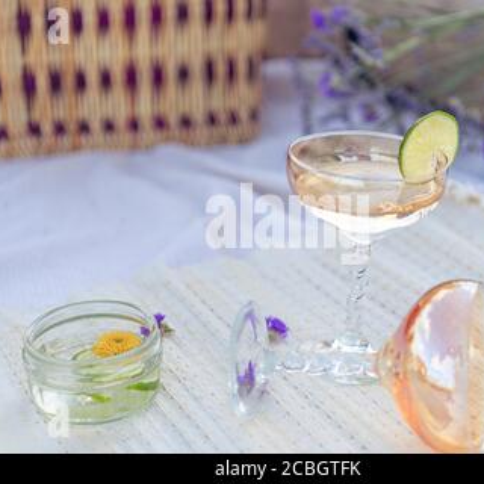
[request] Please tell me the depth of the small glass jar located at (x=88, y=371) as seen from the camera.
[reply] I'd say 91.0 centimetres.
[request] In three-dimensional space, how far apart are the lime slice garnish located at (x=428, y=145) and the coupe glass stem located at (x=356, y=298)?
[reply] About 10.8 centimetres apart.
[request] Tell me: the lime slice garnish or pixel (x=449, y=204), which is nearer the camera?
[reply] Closer: the lime slice garnish
